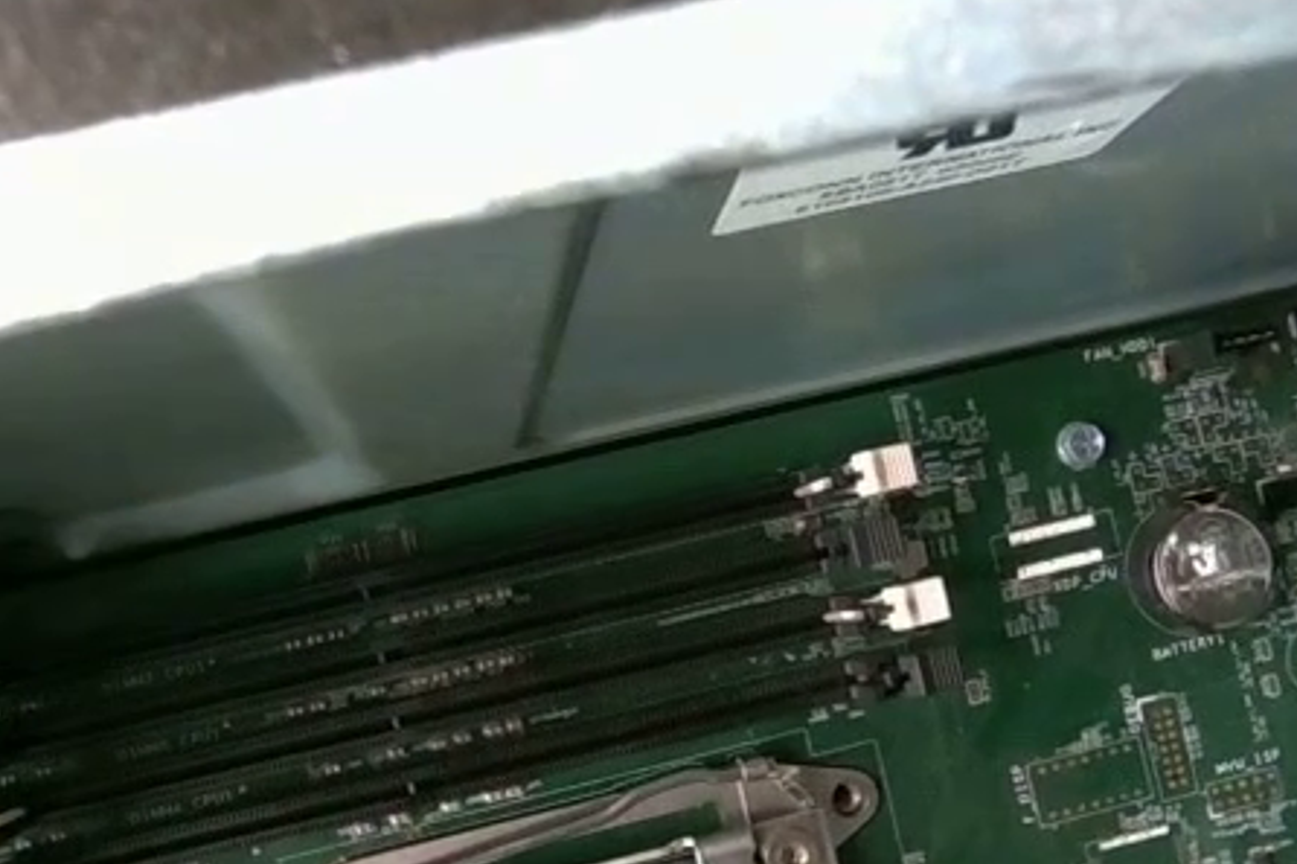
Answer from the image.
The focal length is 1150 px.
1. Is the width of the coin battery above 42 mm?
no
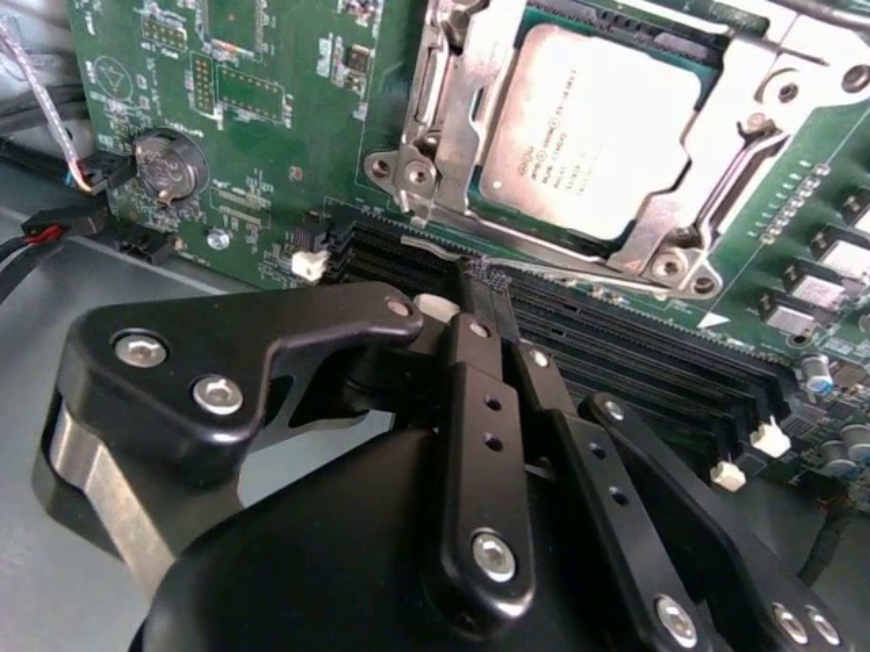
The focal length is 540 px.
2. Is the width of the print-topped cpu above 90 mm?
no
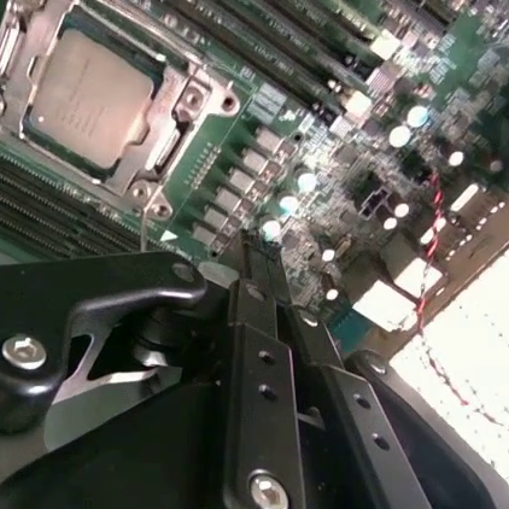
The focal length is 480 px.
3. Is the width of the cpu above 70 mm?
no
